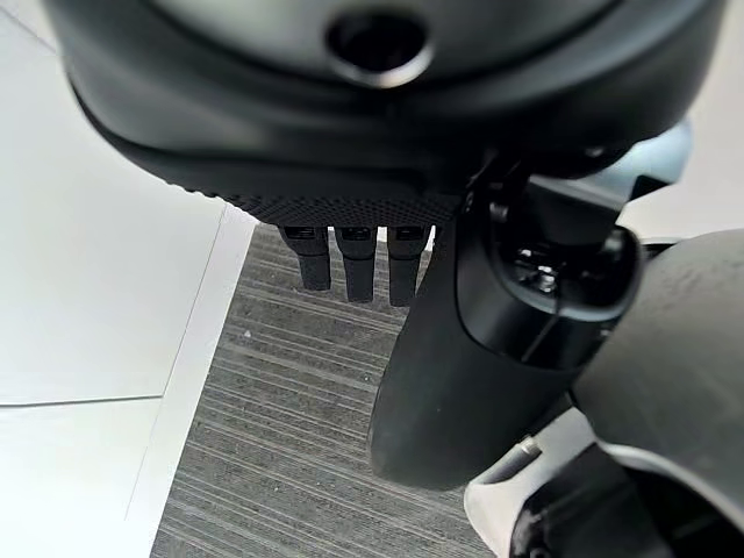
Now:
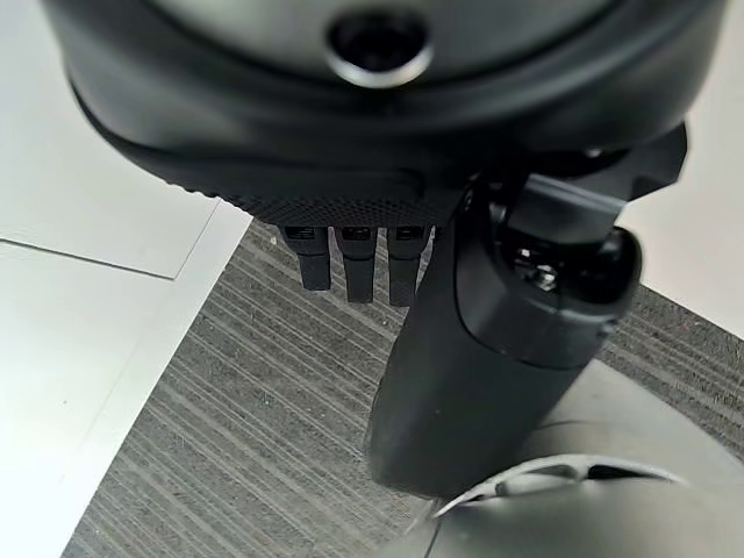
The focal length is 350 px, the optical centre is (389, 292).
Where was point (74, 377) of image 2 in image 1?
[85, 517]
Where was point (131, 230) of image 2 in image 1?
[113, 362]
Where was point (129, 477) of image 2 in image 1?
out of view
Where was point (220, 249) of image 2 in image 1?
[200, 353]
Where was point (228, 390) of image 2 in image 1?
[237, 488]
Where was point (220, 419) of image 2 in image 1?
[235, 520]
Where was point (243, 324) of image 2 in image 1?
[237, 419]
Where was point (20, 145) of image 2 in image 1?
[0, 318]
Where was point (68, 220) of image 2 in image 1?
[53, 370]
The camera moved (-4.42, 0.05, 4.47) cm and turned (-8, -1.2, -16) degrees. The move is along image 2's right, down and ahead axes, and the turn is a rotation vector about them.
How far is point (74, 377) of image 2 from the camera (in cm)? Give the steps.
In image 1: (85, 517)
Lens distortion: small
With the camera's turn undone = (85, 517) rotated by (8, 1.2, 16) degrees = (75, 369)
Parallax in y = 369 - 377 = -8 px, too small to triangulate
Depth by eye: about 51.4 cm
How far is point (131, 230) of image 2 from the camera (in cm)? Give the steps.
In image 1: (113, 362)
Lens distortion: small
With the camera's turn undone = (113, 362) rotated by (8, 1.2, 16) degrees = (124, 236)
Parallax in x = 124 - 131 = -7 px, too small to triangulate
Depth by eye: about 45.8 cm
